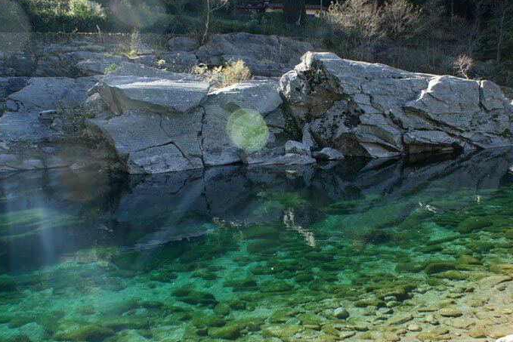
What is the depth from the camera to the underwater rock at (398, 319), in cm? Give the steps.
Edges: (386, 322), (413, 317)
Actual size across the line of sight ≈ 27.2 cm
Size in the image = √((413 − 386)² + (322 − 317)²) = 27 px
Focal length ≈ 420 px
Distance = focal length × actual size / size in the image = 420 × 27.2 / 27 = 423.1 cm
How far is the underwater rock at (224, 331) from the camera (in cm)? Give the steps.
Edges: (208, 335), (241, 329)
Actual size across the line of sight ≈ 33.7 cm
Size in the image = √((241 − 208)² + (335 − 329)²) = 34 px
Distance = focal length × actual size / size in the image = 420 × 33.7 / 34 = 416.3 cm
